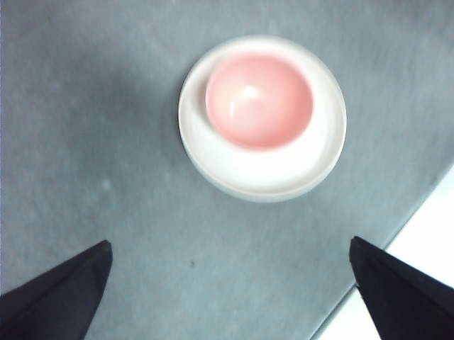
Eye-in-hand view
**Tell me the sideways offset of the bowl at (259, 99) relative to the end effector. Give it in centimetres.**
3.3 centimetres right

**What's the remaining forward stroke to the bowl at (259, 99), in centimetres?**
approx. 30.6 centimetres

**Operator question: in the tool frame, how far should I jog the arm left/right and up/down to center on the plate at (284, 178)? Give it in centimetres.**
6.1 centimetres right / 7.4 centimetres down

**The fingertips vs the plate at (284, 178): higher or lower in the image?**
lower

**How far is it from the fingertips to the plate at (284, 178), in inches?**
approx. 10.8 inches

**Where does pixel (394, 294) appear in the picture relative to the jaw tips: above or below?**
below

